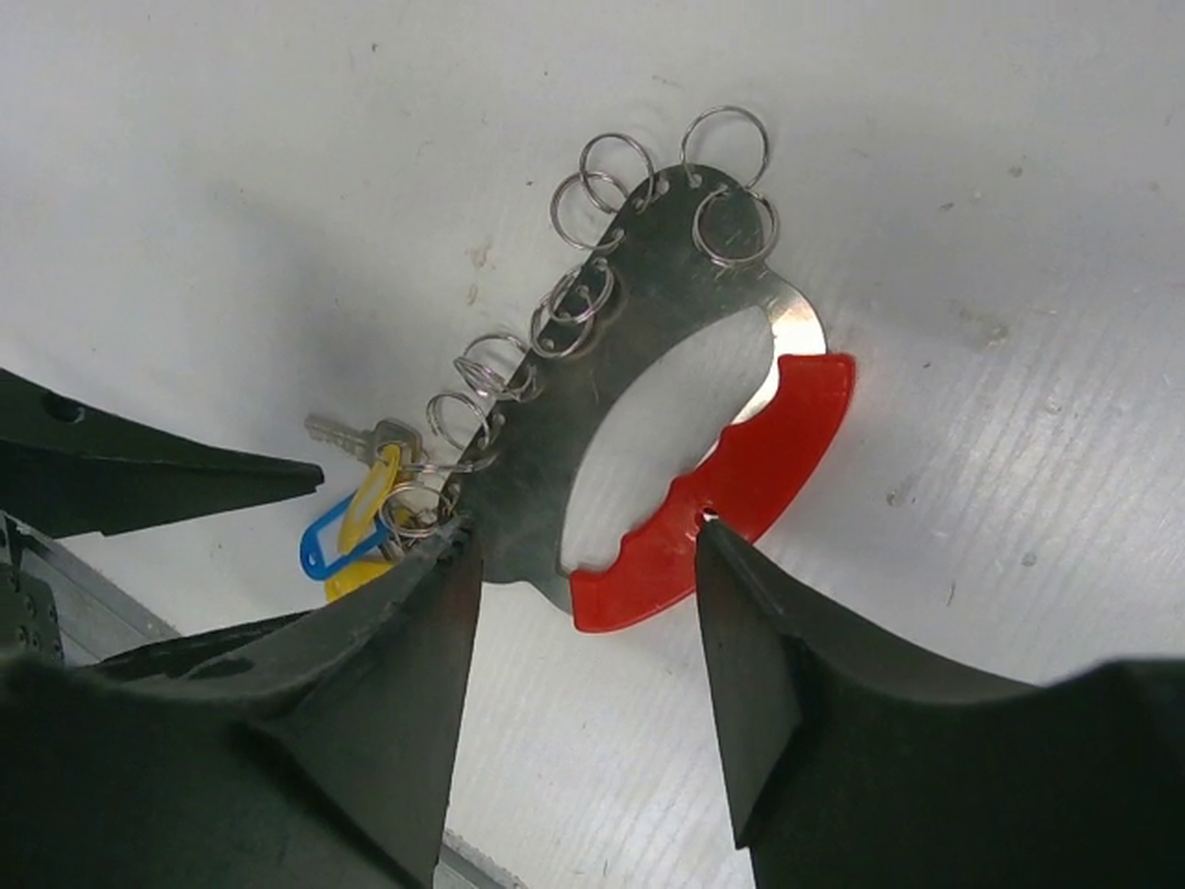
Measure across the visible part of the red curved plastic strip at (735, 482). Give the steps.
Real size ≈ 11.4 cm
Endpoints: (592, 632), (853, 361)
Size in the image = sqrt((853 - 592)^2 + (632 - 361)^2) = 376 px
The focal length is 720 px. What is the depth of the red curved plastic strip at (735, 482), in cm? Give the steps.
Depth = focal length * real size / size in the image = 720 * 11.4 / 376 = 21.8 cm
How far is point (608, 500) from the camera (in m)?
0.23
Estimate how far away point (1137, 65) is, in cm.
16.5
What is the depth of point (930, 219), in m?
0.18
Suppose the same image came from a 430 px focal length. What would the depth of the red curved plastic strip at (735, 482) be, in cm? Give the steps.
Depth = focal length * real size / size in the image = 430 * 11.4 / 376 = 13.0 cm
